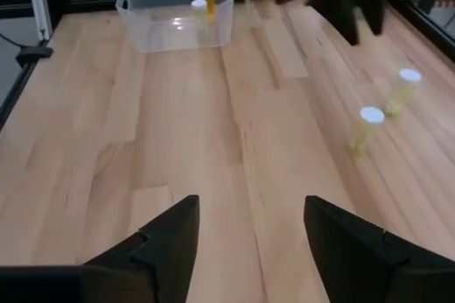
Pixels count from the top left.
Input: As seen in the picture, which way should the gripper move horizontally to make room between itself and the bottle at pixel column 401, row 95?
Output: left
Input: Sideways direction to move the gripper away from the white cap at pixel column 409, row 73?
Output: left
Input: Is 7 inches of forward travel too little to carry the fingertips to the point where they line up with the bottle at pixel column 401, row 95? (Y/N)
Output: Y
